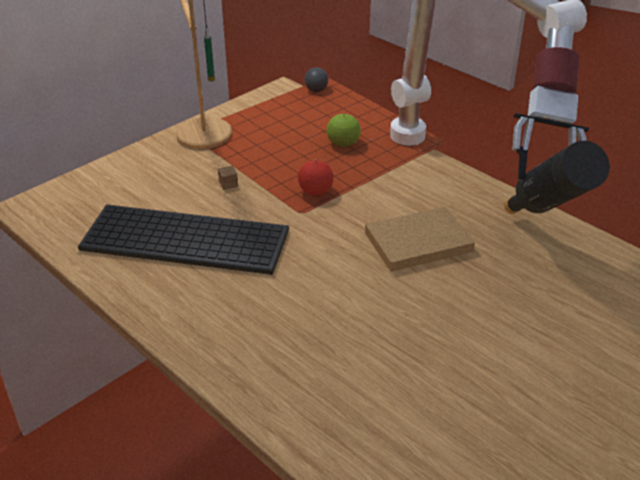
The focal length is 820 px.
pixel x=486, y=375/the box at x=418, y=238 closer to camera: pixel x=486, y=375
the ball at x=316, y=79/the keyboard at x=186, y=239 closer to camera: the keyboard
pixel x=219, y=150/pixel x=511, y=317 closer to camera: pixel x=511, y=317
